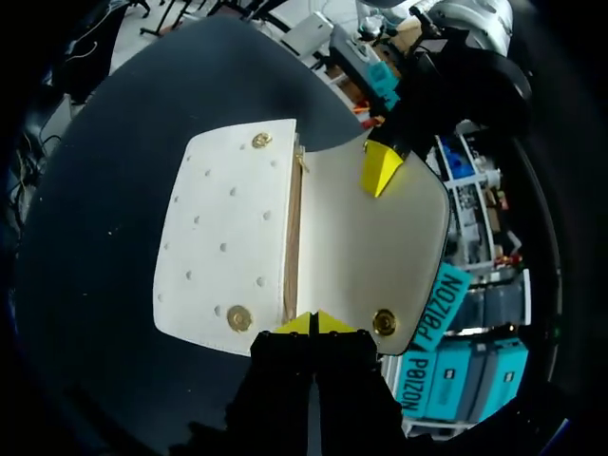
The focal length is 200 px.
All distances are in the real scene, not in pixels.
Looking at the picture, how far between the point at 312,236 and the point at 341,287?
52mm

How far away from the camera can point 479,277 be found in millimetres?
1743

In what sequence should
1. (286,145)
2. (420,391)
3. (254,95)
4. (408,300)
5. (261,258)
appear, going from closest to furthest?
(408,300) < (261,258) < (286,145) < (254,95) < (420,391)

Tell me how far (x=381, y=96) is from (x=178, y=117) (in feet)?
4.29

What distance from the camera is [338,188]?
17.5cm

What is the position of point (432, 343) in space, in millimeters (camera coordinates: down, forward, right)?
(436, 626, 479)

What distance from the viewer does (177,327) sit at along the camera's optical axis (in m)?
0.13

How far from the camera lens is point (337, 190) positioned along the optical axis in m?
0.17

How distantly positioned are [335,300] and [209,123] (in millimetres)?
284

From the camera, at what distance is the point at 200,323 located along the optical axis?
0.13 meters

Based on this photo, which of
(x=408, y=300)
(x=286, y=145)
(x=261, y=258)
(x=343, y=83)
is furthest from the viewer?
(x=343, y=83)

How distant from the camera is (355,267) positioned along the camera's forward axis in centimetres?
15.2

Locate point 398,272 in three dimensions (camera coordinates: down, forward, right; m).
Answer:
(0.025, 0.128, 0.058)

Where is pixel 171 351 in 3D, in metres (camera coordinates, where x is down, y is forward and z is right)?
(0.129, 0.155, -0.160)

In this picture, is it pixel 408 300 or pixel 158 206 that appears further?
pixel 158 206

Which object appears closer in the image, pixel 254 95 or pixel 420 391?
pixel 254 95

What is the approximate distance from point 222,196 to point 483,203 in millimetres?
2904

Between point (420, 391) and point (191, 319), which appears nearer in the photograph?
point (191, 319)

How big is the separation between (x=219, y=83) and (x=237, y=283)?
1.092 feet

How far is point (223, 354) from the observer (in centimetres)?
20.3

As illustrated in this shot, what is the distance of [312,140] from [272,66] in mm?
222

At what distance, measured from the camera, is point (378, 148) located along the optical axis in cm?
13.1

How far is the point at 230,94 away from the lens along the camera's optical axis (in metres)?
0.26
